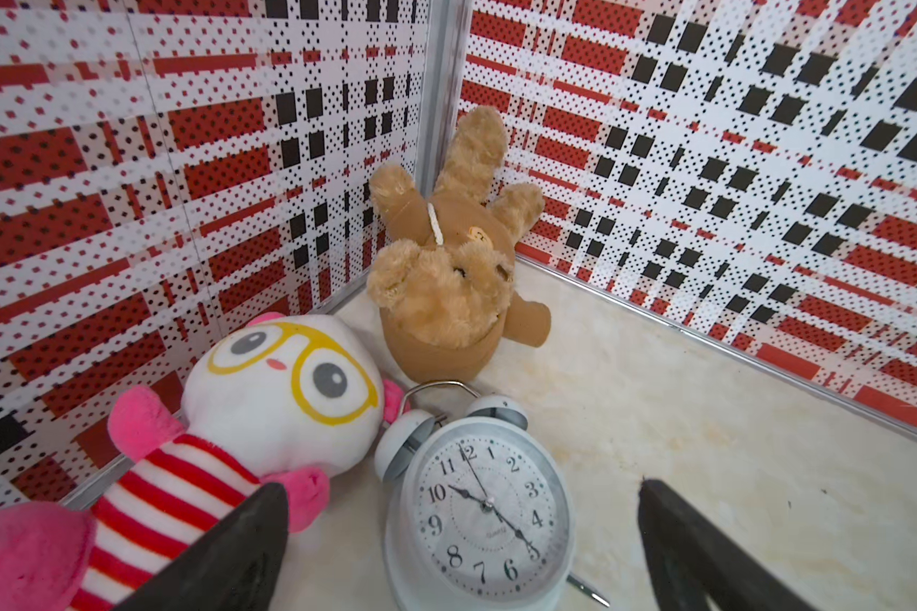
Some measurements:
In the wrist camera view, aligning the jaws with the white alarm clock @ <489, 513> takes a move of 17 millimetres to the right and 116 millimetres down.
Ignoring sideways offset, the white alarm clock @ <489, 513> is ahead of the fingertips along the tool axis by 74 millimetres.
